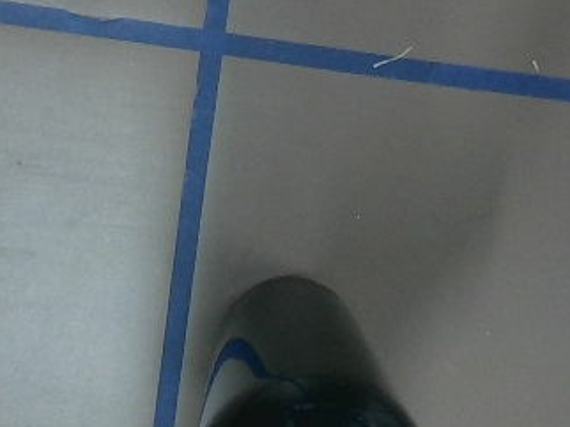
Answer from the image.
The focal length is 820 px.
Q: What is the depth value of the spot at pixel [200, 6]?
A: About 36.1 centimeters
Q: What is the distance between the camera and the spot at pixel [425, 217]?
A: About 37.7 centimeters
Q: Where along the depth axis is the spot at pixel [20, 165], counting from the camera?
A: About 36.7 centimeters
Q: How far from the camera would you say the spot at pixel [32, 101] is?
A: About 36.4 centimeters
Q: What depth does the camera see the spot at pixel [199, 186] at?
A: About 37.1 centimeters
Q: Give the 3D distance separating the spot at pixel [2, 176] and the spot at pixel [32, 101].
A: About 3.6 centimeters
